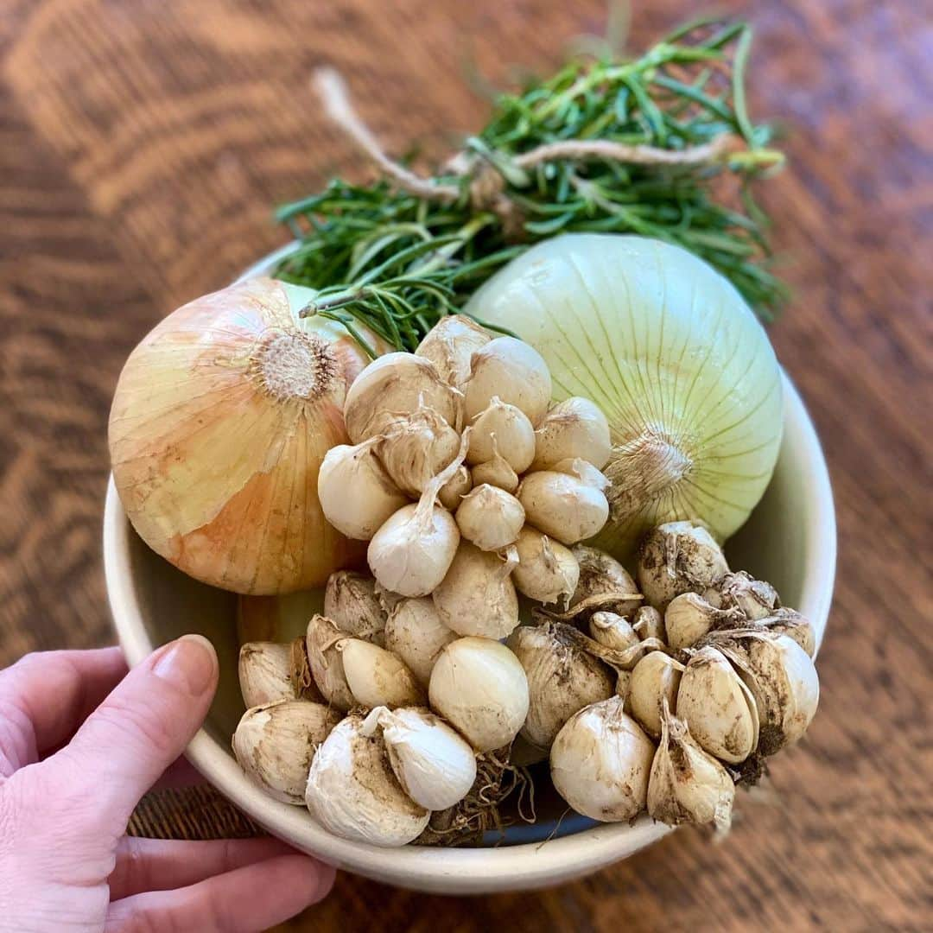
What's the camera depth reading for the twine tied around herbs in m? No need to be exact. -> 0.47 metres
Work out how far the bundle of rosemary is from the camera's viewpoint. (in m) No need to be exact. -> 0.50 metres
Can u tell how long the bundle of rosemary is
(in m) No need to be exact. -> 0.17 metres
